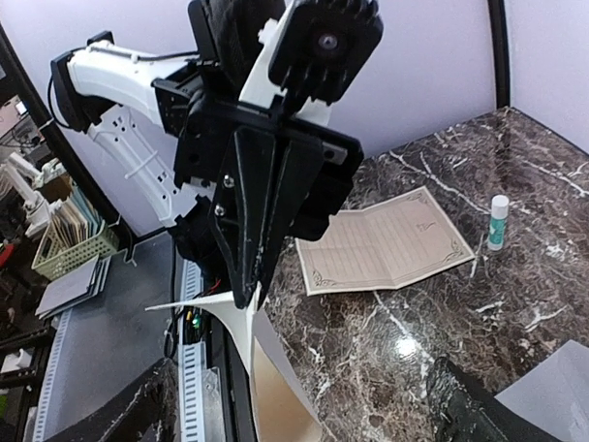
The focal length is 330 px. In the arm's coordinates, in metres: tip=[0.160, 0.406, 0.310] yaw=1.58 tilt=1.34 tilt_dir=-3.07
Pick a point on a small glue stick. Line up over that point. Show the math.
Small glue stick: pixel (500, 202)
Where the gripper would land: below the picture
Gap right in the picture ≈ 0.212 m
Gap up in the picture ≈ 0.264 m
Picture right, in the arm's axes = (cos(yaw), sin(yaw)) = (cos(1.58), sin(1.58)) = (-0.009, 1.000)
Picture up, in the arm's axes = (-sin(yaw), cos(yaw)) = (-1.000, -0.009)
Move = gap right * picture right + gap up * picture up = 0.212 * (-0.009, 1.000) + 0.264 * (-1.000, -0.009) = (-0.266, 0.210) m
Goal = tip + move = (0.160, 0.406) + (-0.266, 0.210) = (-0.106, 0.616) m
Length of the move = sqrt((-0.266)^2 + 0.210^2) = 0.339 m
Lined up before the move (within 0.02 m)? 0.339 >= 0.02, so no
